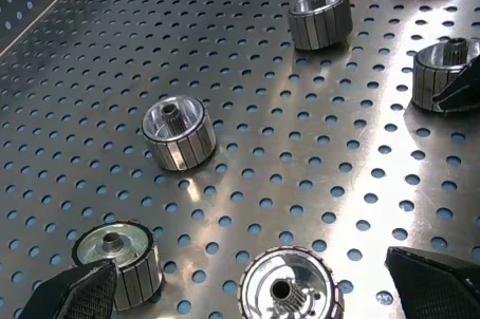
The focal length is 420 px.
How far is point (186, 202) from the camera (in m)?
0.21
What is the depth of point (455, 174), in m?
0.19
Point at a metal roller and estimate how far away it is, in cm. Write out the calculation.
Position in the image: (320, 17)
Edges: (290, 24), (350, 14)
Size in pixels = √((350 − 290)² + (24 − 14)²) = 61 px
Real size ≈ 3.5 cm
Distance = focal length × real size / size in pixels = 420 × 3.5 / 61 = 24.1 cm
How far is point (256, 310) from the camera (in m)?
0.16
